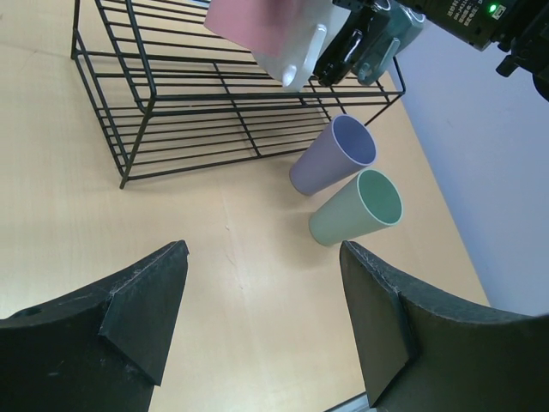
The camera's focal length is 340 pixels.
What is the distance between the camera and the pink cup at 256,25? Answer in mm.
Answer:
~301 mm
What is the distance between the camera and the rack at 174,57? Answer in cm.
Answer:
~51.7 cm
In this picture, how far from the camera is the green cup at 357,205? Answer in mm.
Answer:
~440 mm
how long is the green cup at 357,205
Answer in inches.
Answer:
~5.4 in
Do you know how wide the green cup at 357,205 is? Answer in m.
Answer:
~0.073 m
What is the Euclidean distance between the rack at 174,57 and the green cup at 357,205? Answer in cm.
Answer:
~35.8 cm
